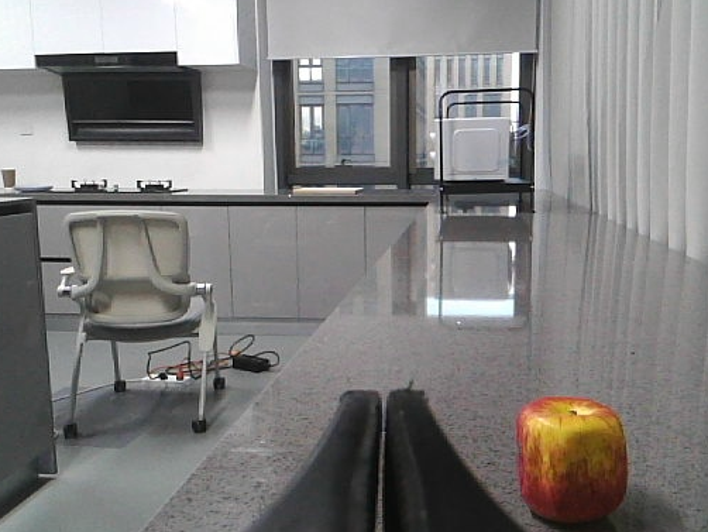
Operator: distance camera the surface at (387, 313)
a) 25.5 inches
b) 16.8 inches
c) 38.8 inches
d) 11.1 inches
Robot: c
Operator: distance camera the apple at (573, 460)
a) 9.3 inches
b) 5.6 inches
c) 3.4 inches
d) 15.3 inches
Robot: d
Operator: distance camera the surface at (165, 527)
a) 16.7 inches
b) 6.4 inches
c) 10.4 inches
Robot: a
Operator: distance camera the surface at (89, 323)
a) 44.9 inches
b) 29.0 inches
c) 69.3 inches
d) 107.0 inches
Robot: d
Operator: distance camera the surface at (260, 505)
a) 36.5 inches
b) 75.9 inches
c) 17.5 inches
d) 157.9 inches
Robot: c
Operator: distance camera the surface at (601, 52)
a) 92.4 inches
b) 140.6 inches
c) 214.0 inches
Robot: a
